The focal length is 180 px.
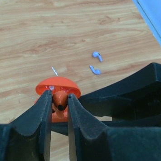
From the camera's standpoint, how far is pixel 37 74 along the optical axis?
42.4 centimetres

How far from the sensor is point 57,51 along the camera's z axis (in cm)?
46.9

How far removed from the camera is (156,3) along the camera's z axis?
2.265 feet

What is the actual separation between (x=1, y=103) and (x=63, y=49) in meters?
0.212

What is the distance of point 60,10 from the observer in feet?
1.742

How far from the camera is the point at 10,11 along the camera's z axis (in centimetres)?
46.9

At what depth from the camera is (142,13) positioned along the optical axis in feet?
2.343

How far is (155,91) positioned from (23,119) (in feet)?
0.411

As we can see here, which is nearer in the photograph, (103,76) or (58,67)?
(58,67)

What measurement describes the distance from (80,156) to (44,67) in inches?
15.67

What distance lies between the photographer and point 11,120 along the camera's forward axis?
0.363 metres

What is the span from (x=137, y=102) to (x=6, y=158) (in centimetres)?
16.4

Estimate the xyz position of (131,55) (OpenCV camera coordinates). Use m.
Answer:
(0.152, -0.075, 0.549)

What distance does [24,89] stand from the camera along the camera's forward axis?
0.398 meters

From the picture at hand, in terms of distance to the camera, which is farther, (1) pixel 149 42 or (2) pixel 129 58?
(1) pixel 149 42

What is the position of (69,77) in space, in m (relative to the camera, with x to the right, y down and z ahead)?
(-0.030, -0.007, 0.448)

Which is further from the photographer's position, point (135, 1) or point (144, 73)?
point (135, 1)
